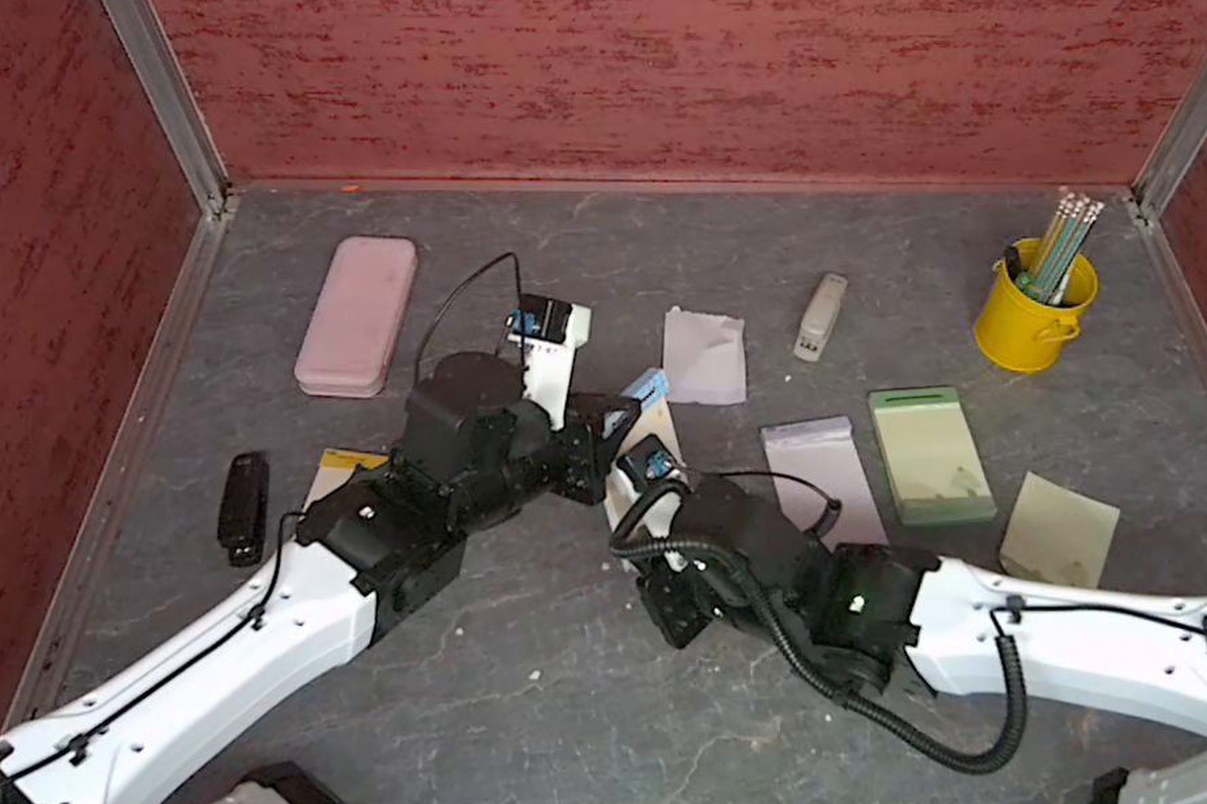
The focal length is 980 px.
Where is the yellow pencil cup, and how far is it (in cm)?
(1018, 332), 101.8 cm
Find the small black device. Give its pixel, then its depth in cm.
(249, 481), 94.1 cm
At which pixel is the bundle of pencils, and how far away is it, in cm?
(1071, 217), 97.9 cm
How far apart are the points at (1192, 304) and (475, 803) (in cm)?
97.6
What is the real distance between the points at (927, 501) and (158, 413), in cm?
80.0
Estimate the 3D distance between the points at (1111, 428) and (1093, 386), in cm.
5.1
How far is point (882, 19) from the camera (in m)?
1.075
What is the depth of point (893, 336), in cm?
110.1
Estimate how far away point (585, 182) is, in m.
1.265
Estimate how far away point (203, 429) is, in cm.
102.4
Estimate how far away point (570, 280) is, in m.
1.152
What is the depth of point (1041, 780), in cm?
81.1
